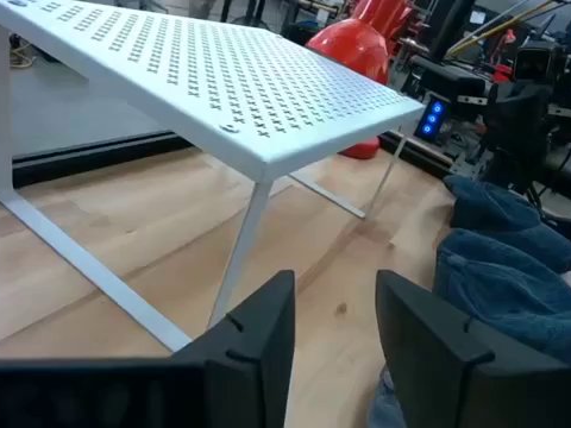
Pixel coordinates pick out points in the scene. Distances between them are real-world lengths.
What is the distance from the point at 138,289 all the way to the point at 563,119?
0.552 metres

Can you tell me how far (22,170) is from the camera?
1.091 ft

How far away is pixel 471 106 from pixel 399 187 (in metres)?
0.159

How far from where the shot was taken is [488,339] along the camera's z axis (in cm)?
6.4

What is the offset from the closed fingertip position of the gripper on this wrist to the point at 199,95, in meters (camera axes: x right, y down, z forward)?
(-0.059, -0.081, 0.093)

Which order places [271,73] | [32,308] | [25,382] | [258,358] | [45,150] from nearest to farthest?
[25,382] → [258,358] → [32,308] → [271,73] → [45,150]

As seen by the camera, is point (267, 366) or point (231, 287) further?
point (231, 287)

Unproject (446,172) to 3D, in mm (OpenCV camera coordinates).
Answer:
(290, -74, 680)

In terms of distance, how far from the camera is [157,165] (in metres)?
0.437

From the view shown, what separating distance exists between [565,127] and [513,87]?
0.294 feet

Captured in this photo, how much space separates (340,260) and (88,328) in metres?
0.231

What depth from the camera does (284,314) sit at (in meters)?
0.081

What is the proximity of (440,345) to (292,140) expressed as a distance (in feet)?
0.465

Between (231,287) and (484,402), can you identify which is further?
(231,287)

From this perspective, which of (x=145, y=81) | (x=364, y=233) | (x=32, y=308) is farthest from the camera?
(x=364, y=233)

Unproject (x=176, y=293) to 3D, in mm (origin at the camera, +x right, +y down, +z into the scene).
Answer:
(-81, 59, 290)

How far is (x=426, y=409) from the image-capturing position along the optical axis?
7.2 centimetres

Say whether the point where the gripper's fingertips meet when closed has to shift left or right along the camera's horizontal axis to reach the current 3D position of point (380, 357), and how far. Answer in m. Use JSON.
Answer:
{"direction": "right", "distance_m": 0.059}

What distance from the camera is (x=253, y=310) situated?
0.255 ft

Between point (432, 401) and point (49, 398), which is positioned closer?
point (49, 398)

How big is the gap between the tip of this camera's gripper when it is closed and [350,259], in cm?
29.2

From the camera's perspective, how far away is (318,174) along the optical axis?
0.551 m

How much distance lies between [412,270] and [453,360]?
369 mm

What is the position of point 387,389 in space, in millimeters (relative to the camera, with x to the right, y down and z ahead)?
(68, 118, 253)

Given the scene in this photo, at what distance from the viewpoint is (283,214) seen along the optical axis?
1.411ft

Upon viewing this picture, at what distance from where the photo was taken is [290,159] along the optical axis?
18.3 cm

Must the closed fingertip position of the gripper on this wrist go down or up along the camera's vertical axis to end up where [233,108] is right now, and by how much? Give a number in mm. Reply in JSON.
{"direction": "up", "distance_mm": 75}
